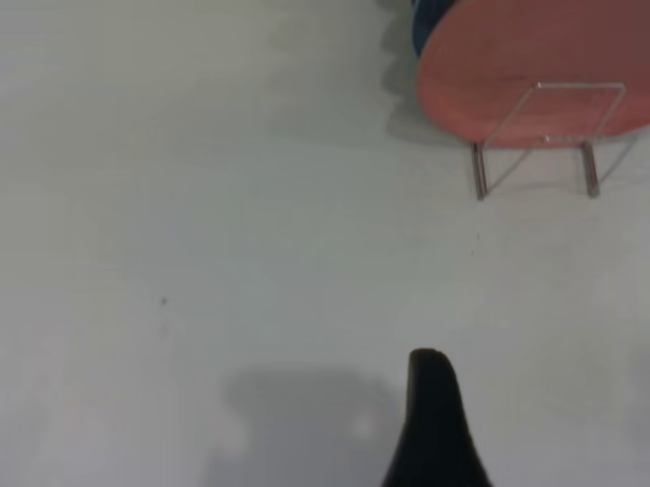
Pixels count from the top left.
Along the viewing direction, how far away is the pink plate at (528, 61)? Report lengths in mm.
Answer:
404 mm
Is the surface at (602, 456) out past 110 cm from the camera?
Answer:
Nope
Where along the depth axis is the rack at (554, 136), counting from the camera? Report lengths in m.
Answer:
0.482 m
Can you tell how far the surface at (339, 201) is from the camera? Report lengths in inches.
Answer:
19.1 in
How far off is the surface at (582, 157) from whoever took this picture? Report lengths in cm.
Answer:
49.0 cm
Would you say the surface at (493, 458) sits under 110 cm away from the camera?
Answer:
Yep
